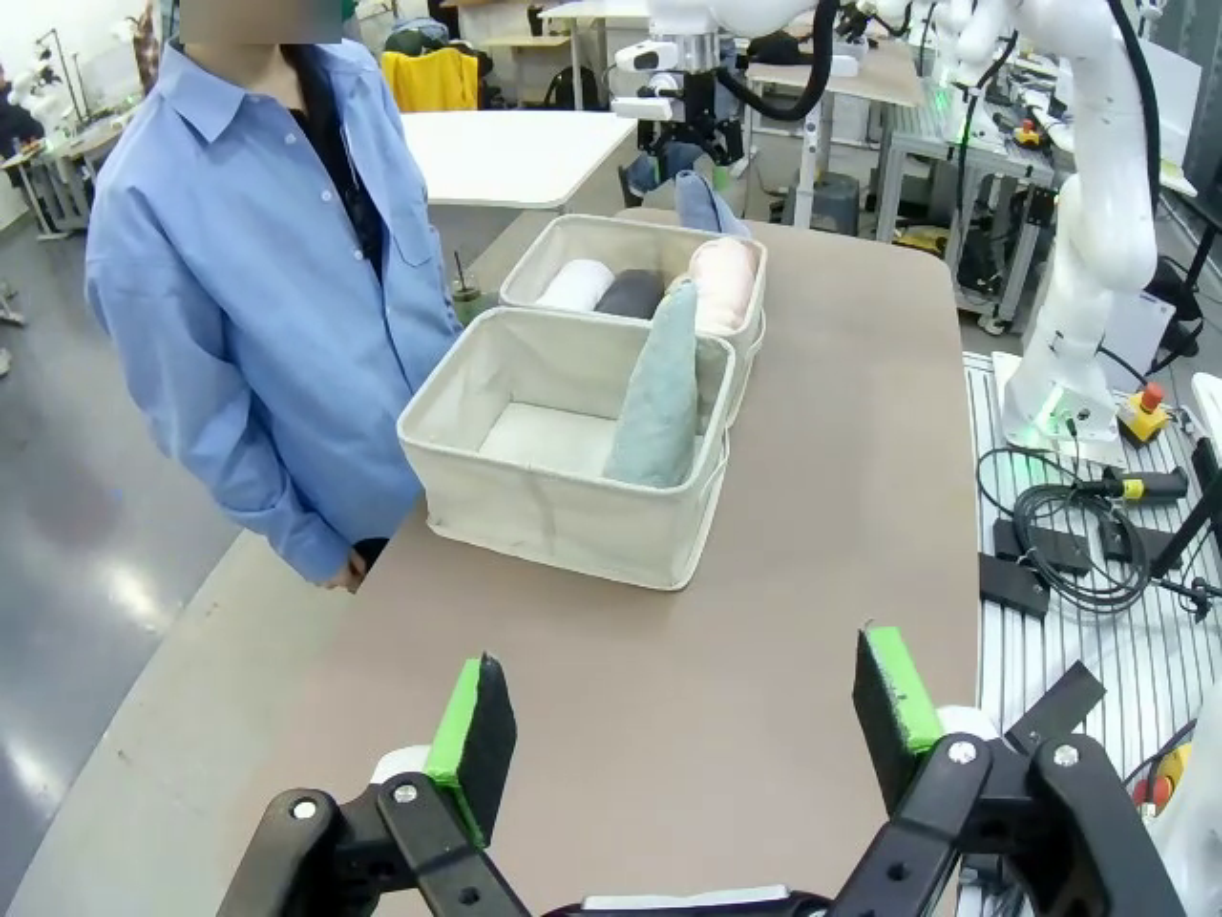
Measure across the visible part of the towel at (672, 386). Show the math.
Actual span: about 6.3 cm
Edges: (632, 376), (695, 393)
Span in pixels = sqrt((695 - 632)^2 + (393 - 376)^2) = 65 px
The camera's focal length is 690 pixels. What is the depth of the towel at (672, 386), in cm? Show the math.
Depth = focal length * actual span / span in pixels = 690 * 6.3 / 65 = 66.9 cm
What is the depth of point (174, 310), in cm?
56.4
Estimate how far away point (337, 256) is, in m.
0.684
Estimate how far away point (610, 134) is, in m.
1.517
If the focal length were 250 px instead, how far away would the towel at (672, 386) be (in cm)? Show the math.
Depth = focal length * actual span / span in pixels = 250 * 6.3 / 65 = 24.2 cm
